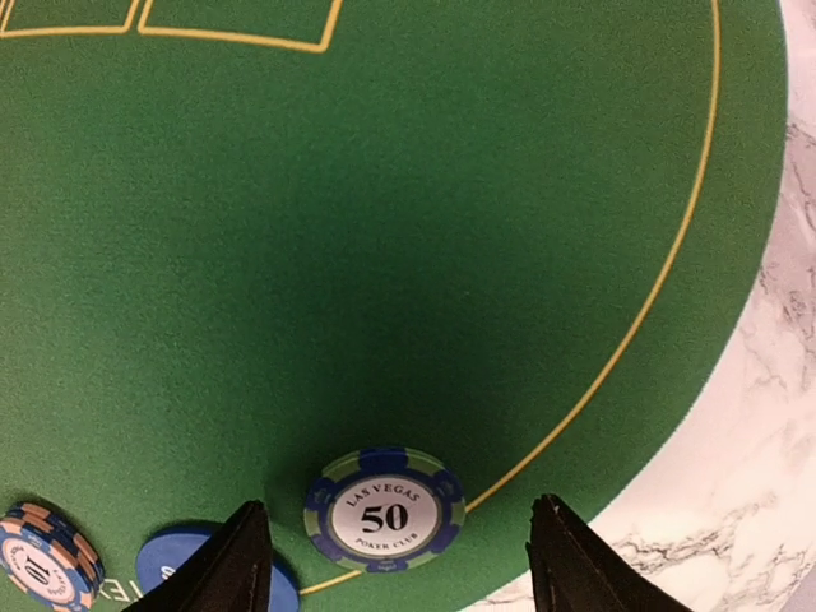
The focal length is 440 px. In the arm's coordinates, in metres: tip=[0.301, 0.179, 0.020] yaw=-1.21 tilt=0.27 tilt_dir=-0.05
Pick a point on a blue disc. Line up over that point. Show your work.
Blue disc: at (174, 545)
Where the gripper would land: (400, 512)
Offset right in the image ≈ -0.061 m
Offset up in the image ≈ -0.011 m
Image right, in the arm's axes = (cos(yaw), sin(yaw)) = (cos(-1.21), sin(-1.21)) = (0.353, -0.936)
Image up, in the arm's axes = (-sin(yaw), cos(yaw)) = (0.936, 0.353)
Move = offset right * image right + offset up * image up = -0.061 * (0.353, -0.936) + (-0.011) * (0.936, 0.353) = (-0.032, 0.053) m
Target = tip + move = (0.301, 0.179) + (-0.032, 0.053) = (0.269, 0.232) m
Length of the move = sqrt((-0.032)^2 + 0.053^2) = 0.062 m
Already lined up (within 0.02 m)? 0.062 >= 0.02, so no
